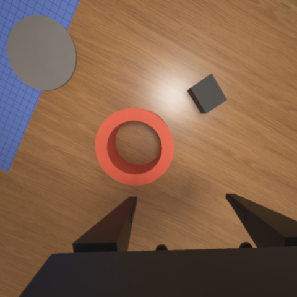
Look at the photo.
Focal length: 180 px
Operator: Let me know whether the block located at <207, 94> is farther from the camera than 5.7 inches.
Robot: Yes
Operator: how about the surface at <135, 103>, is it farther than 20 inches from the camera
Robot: No
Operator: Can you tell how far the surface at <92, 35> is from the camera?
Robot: Approx. 10.5 inches
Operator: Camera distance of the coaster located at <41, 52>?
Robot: Approx. 10.7 inches
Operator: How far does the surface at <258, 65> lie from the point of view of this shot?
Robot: Approx. 10.1 inches
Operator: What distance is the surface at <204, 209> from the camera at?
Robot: Approx. 12.1 inches
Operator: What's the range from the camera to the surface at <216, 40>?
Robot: Approx. 10.0 inches
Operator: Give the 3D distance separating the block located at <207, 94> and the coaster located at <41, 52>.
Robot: Approx. 9.8 inches
